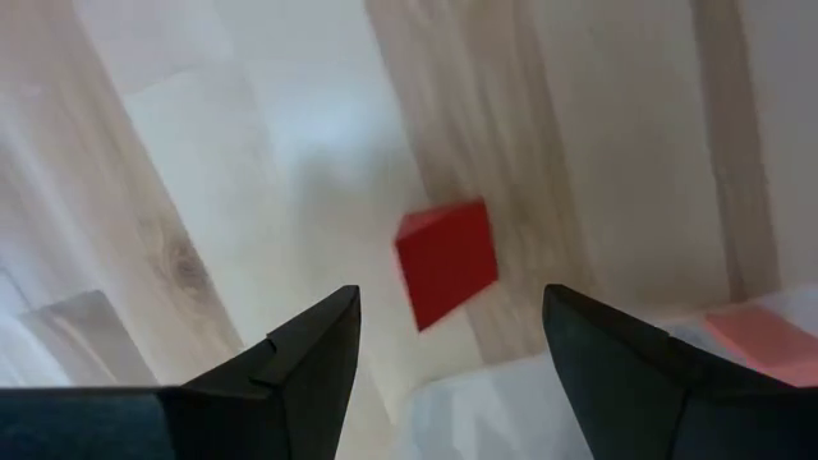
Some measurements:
how far to strafe and how far to raise or lower to aim at the small red cube-like plastic block at pixel 444,247
Answer:
left: 0.1 cm; up: 0.9 cm
Give the along-axis distance from the fingertip plane to the small red cube-like plastic block at pixel 444,247.
A. 3.9 cm
B. 2.0 cm
C. 14.1 cm
D. 7.4 cm
Answer:
B
